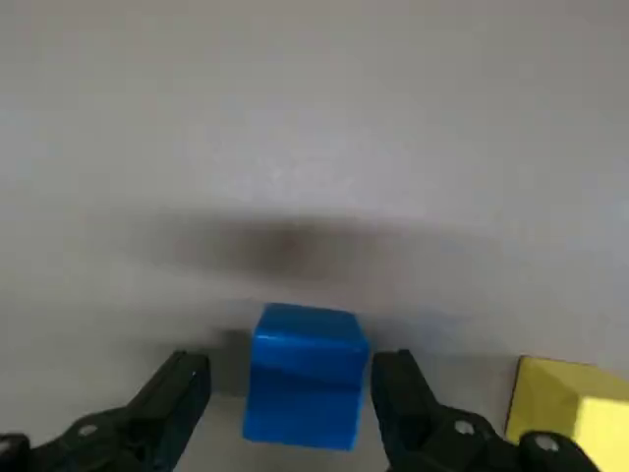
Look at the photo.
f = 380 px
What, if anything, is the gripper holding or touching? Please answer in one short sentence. A blue block is positioned between the gripper's fingers, although it is not clear whether it is firmly held.
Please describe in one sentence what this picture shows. The picture shows a blue block between the two black fingers of a gripper, with a yellow block at the lower right, against a plain greyish surface.
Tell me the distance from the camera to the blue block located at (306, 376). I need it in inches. Maybe 6.2 inches.
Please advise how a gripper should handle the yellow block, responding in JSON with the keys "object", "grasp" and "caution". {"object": "yellow block", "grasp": "Close the fingers evenly on two opposite flat sides.", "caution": "Bring the whole block into view before grasping, as it is partly cut off by the edge of the picture."}
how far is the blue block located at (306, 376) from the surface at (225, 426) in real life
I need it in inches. Straight line: 3.2 inches.
